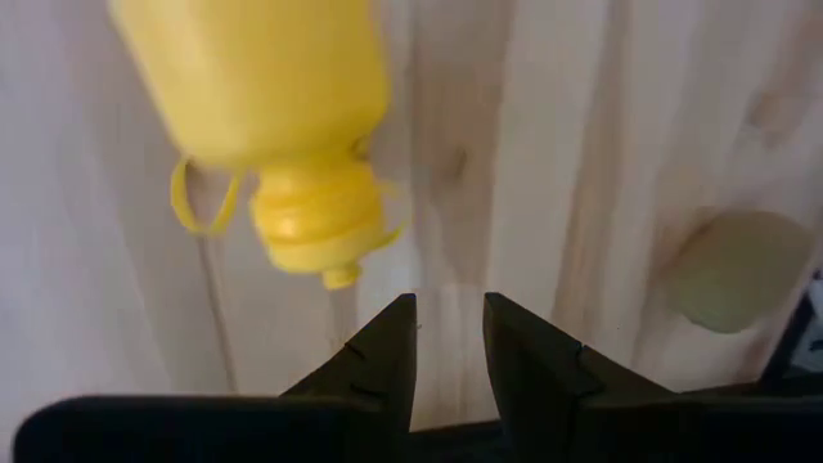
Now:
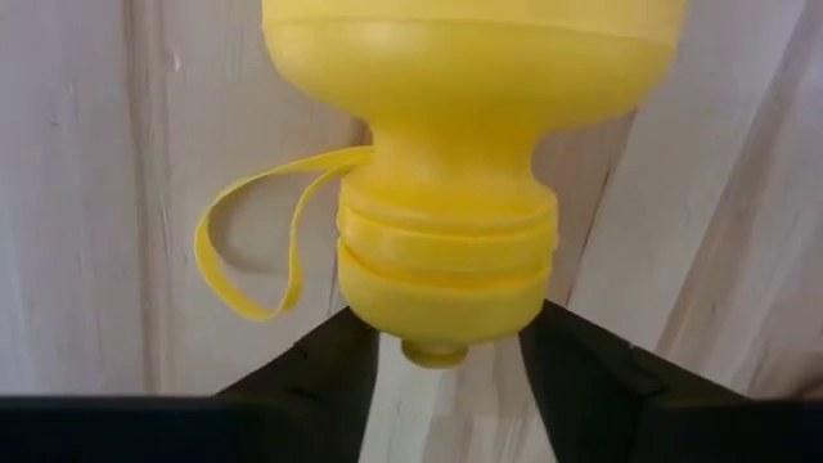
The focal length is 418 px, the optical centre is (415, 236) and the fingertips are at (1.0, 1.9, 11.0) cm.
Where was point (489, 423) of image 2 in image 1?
[451, 289]
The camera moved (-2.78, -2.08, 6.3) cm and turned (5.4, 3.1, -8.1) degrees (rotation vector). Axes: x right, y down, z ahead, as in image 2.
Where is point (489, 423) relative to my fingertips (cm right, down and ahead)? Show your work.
Same point in image 1: (451, 289)
Lens distortion: small
Corrected for the turn = (451, 289) rotated by (-5.4, -3.1, 8.1) degrees = (418, 332)
Disparity in y = 332 - 423 = -91 px
Pixels from centre = 332 - 236 = 96 px
Depth = (focal length * move down - pixels from centre * move ahead) / disparity = (418 * (-2.08) - 96 * 6.3) / (-91) = (-869.44 - 604.8) / (-91) = -1474.24 / (-91) = 16.2 cm
Right of the camera = (x - centre x) * depth / focal length = (489 - 415) * 16.2 / 418 = 2.9 cm
Down from the camera = (y - centre y) * depth / focal length = (423 - 236) * 16.2 / 418 = 7.2 cm
From the fingertips = (right, down, depth) - fingertips = (2.9, 7.2, 16.2) - (1.0, 1.9, 11.0) = (1.9, 5.3, 5.2) cm
Between the fingers? no
